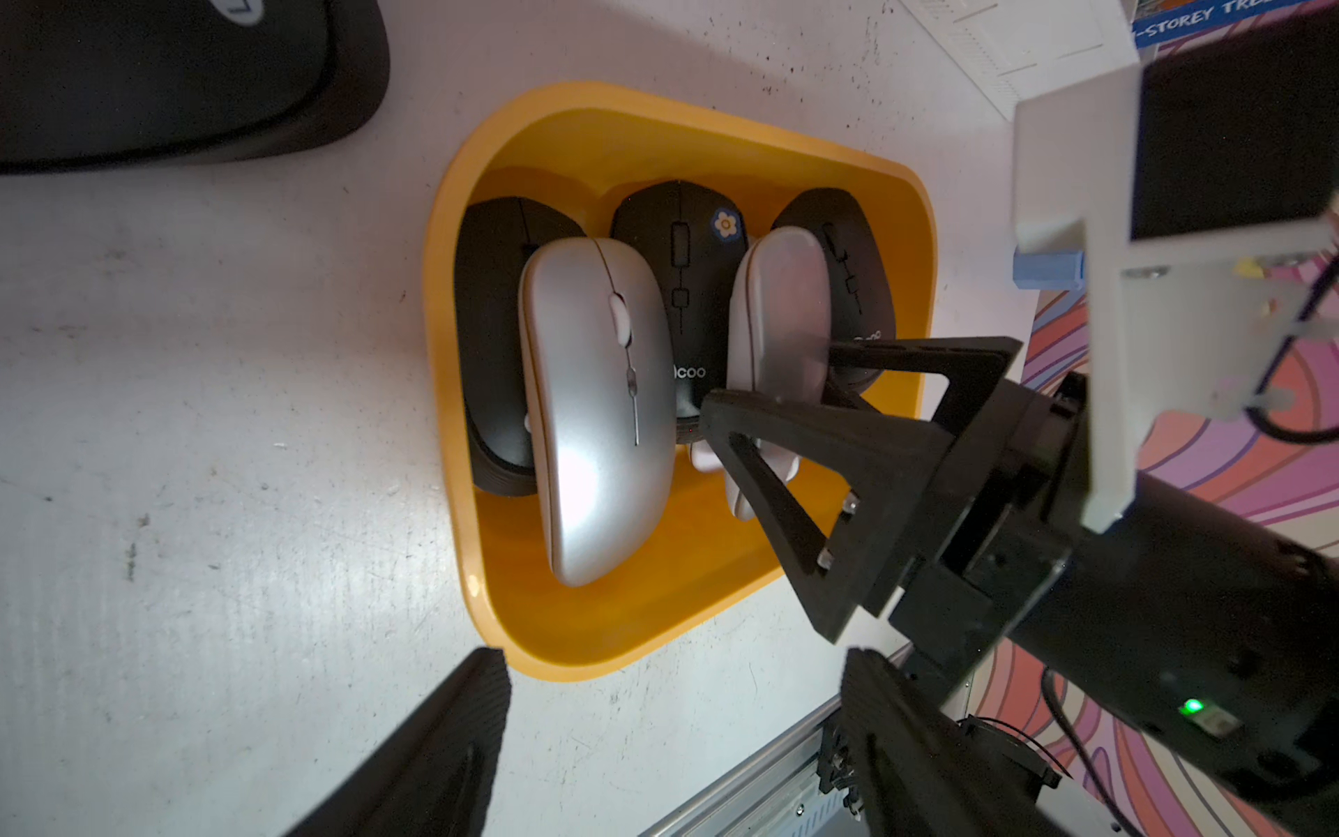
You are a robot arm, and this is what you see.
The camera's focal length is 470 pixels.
Q1. how big is the silver mouse at pixel (597, 356) lengthwise
Use inches. Round it.
A1. 4 in

Q2. The branded black mouse at pixel (825, 210) or the silver mouse at pixel (597, 356), which one's closer?
A2. The silver mouse

Q3. Do you know how wide the silver mouse at pixel (597, 356) is, in inches? Round it.
A3. 2 in

